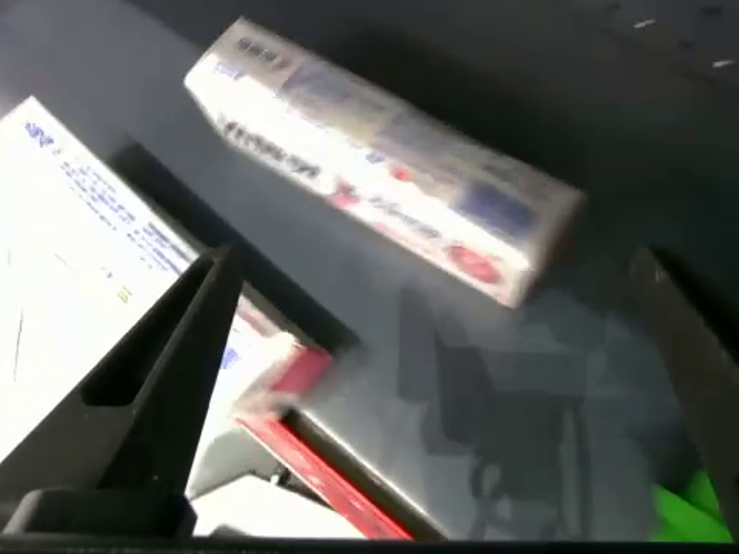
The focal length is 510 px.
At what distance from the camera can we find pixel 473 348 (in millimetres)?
254

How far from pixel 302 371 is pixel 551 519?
0.13 meters

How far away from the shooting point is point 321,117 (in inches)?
9.34

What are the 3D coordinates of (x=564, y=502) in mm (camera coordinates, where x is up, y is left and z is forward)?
(-101, -88, 224)

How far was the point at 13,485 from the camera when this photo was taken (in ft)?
0.23

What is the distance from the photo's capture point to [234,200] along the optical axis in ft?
0.99

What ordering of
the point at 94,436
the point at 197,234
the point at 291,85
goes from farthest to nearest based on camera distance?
the point at 197,234 → the point at 291,85 → the point at 94,436

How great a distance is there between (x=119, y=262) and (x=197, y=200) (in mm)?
88

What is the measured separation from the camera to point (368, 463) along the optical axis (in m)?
0.25

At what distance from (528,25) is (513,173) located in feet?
0.50

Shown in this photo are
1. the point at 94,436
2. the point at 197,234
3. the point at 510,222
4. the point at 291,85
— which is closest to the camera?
the point at 94,436

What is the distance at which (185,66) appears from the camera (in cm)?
33.7

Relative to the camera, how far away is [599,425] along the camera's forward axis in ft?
0.75

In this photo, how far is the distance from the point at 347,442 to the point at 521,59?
0.24 meters

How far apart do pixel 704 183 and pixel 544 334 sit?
12.2cm

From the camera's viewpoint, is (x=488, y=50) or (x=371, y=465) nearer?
(x=371, y=465)

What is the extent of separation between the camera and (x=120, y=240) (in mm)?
231

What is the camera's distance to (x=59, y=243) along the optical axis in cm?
23.6

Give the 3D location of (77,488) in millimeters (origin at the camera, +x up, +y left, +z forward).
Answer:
(-28, 39, 70)

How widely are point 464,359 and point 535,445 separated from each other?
2.03 inches

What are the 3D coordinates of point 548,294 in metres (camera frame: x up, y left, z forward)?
(-0.009, -0.091, 0.253)

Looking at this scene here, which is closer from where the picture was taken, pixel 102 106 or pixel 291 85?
pixel 291 85

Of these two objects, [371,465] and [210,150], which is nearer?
[371,465]
